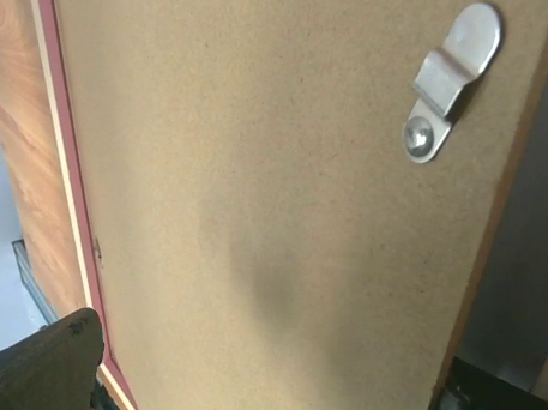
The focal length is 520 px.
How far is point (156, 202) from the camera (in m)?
0.23
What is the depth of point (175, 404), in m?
0.30
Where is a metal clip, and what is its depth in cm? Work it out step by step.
Location: (455, 65)
Edge pixels: (405, 149), (489, 4)
Apparent size = √((489 - 405)² + (149 - 4)²) = 168 px
True size ≈ 2.7 cm
Distance from the camera = focal length · true size / apparent size = 520 · 2.7 / 168 = 8.4 cm
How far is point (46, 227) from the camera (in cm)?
56.4
